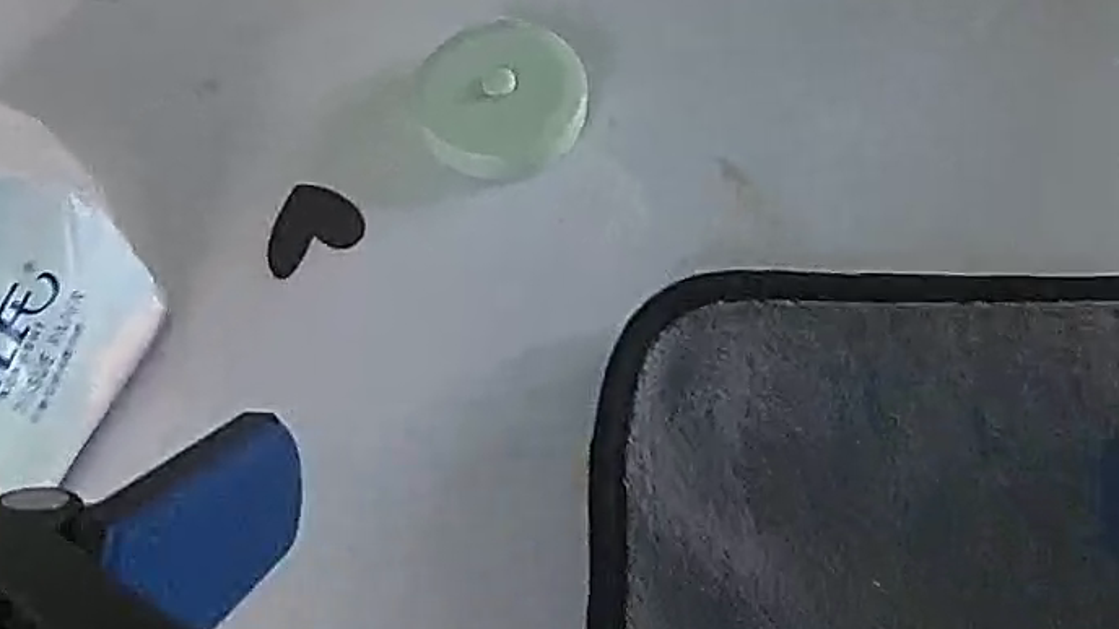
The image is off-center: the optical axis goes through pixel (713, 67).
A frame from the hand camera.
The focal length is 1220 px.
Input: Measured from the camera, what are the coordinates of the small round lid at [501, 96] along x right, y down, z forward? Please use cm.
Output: (-5.7, -1.3, 34.8)
